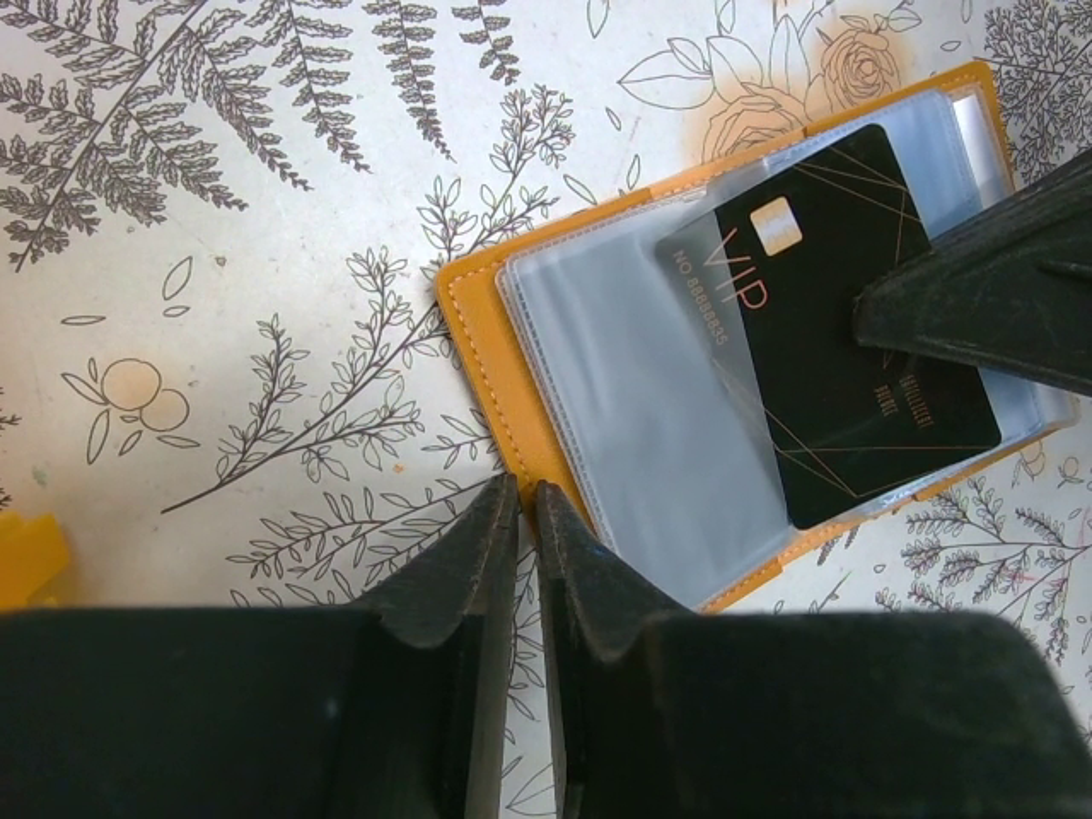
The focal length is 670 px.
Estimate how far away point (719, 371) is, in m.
0.161
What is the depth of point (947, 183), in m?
0.161
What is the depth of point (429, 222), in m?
0.143
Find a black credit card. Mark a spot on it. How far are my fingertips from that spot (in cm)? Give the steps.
Where the fingertips would meet: pixel (524, 496), depth ≈ 14.9 cm
Black credit card: pixel (778, 263), depth ≈ 15.3 cm
Ahead = object depth - fingertip depth = 15.3 - 14.9 = 0.4 cm
Right of the fingertips ≈ 5.8 cm
Down from the fingertips ≈ -5.3 cm
Distance = sqrt(ahead^2 + right^2 + down^2) = sqrt(0.4^2 + 5.8^2 + (-5.3)^2) = 7.9 cm
